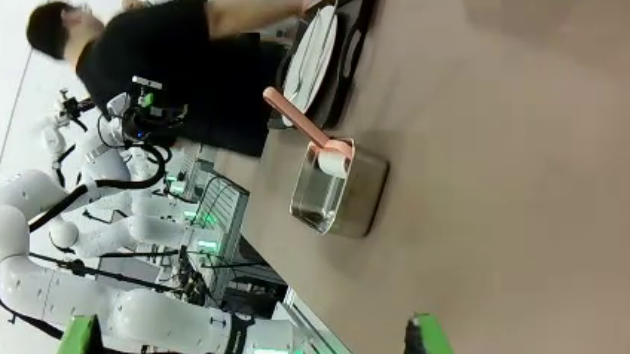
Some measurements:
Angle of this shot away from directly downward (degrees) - 70°
